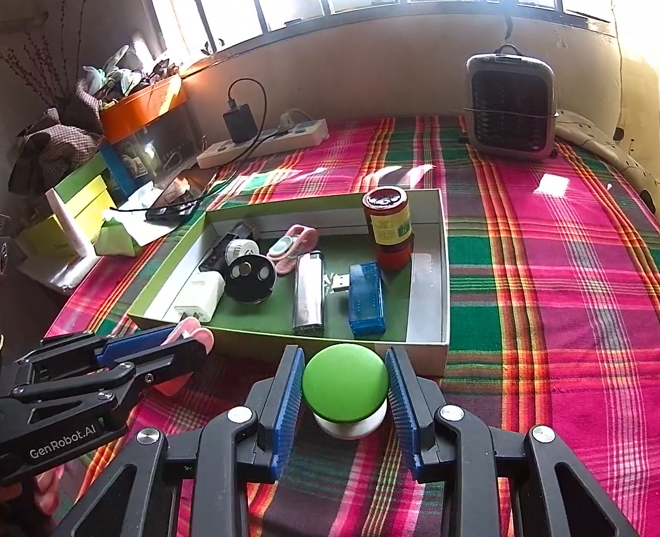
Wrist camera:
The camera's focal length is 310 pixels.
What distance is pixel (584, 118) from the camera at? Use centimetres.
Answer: approximately 35.8 cm
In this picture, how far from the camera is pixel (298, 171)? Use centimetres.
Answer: approximately 41.9 cm
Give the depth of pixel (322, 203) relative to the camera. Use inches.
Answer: approximately 10.9 in
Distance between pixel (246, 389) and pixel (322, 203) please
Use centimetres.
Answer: approximately 17.0 cm
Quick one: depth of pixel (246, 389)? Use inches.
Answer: approximately 7.5 in
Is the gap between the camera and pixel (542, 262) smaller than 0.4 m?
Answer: yes
